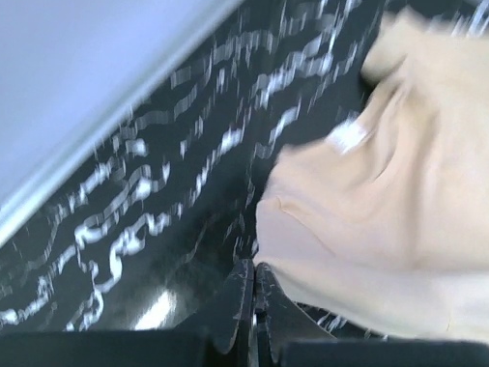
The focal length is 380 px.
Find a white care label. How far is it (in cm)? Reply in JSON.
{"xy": [349, 133], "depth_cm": 44.1}
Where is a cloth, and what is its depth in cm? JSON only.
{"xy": [424, 232], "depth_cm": 39.9}
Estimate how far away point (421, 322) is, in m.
0.306
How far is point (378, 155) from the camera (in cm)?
42.2
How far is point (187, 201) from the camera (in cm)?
40.2
